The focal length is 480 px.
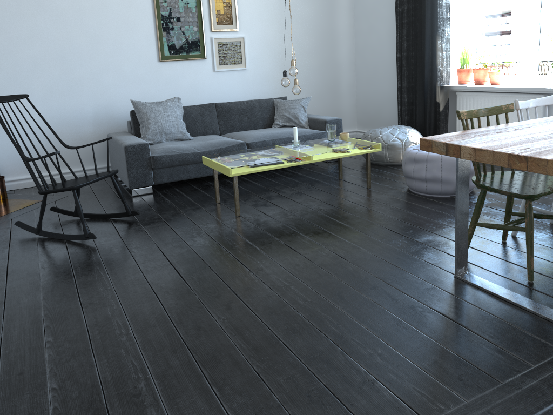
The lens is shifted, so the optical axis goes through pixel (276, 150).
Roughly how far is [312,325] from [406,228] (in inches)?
51.9

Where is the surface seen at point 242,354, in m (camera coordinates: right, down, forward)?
(-0.14, 0.81, 1.89)

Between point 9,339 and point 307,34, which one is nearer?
point 9,339

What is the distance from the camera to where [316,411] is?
1.56 m

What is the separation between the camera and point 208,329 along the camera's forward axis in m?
2.08

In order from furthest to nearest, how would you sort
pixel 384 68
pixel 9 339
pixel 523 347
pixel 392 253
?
pixel 384 68 → pixel 392 253 → pixel 9 339 → pixel 523 347

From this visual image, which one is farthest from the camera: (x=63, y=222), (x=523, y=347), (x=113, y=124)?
(x=113, y=124)

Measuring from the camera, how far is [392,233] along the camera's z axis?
3.10 m

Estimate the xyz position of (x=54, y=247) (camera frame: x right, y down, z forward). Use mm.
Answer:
(-1483, 649, 3182)

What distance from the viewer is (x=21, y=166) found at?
16.1 ft

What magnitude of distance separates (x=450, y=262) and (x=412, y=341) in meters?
0.83

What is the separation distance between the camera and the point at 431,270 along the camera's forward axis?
253 centimetres

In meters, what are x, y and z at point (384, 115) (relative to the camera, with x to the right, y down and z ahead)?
(1.42, -0.46, 6.28)

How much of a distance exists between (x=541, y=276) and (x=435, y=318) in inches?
28.3

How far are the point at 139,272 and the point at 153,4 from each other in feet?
11.5

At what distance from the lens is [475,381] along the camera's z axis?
166cm

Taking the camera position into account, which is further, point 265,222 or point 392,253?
point 265,222

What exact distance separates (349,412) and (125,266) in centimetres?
171

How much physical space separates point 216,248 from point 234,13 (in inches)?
140

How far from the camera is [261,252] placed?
2903mm

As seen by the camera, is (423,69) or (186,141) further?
(423,69)

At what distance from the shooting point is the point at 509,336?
75.1 inches

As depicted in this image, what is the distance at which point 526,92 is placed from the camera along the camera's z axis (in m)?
4.42
